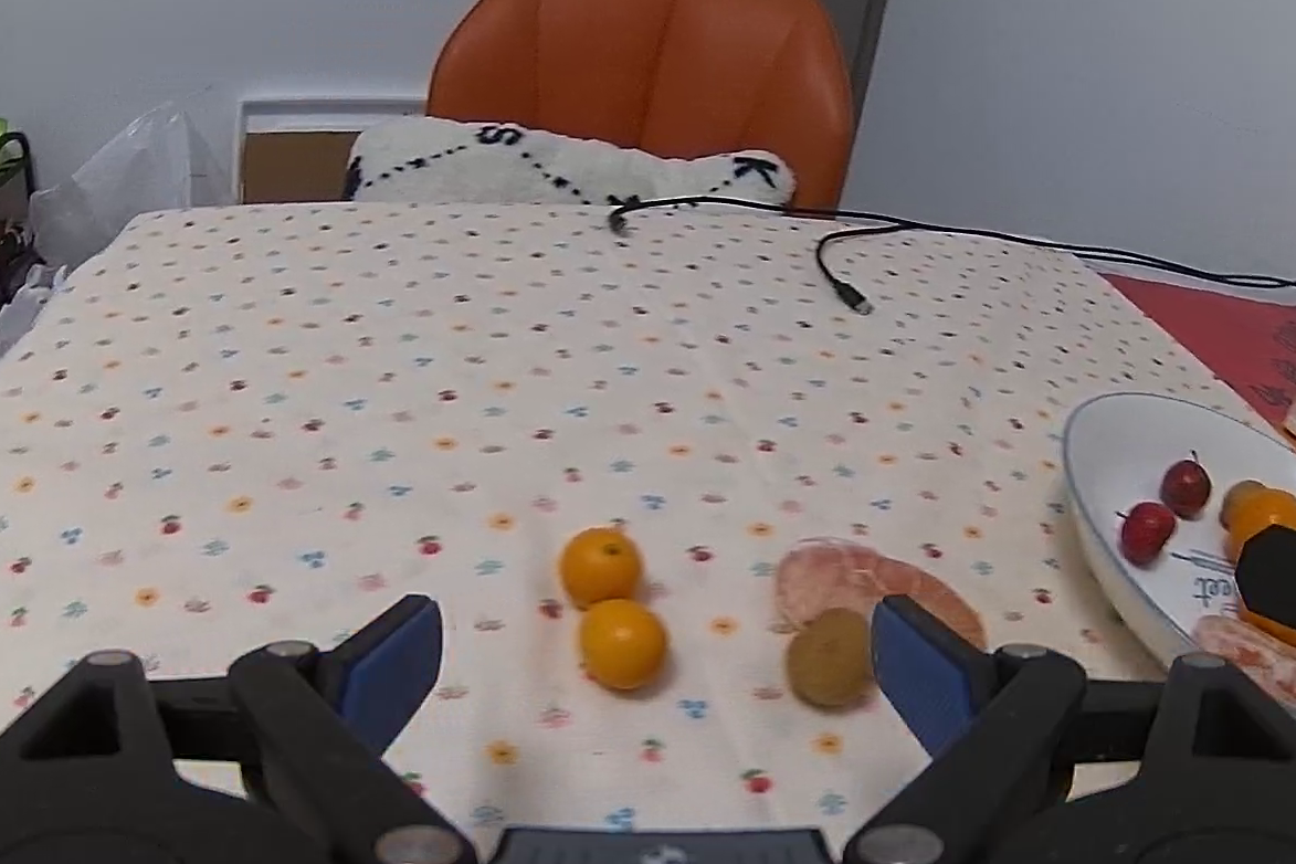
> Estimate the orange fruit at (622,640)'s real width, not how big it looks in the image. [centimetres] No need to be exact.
2 cm
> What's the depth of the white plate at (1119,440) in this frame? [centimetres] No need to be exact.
33 cm
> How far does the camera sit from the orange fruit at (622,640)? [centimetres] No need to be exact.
21 cm
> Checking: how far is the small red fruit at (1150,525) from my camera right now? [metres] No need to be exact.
0.28 m
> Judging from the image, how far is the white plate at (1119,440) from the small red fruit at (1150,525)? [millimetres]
60 mm
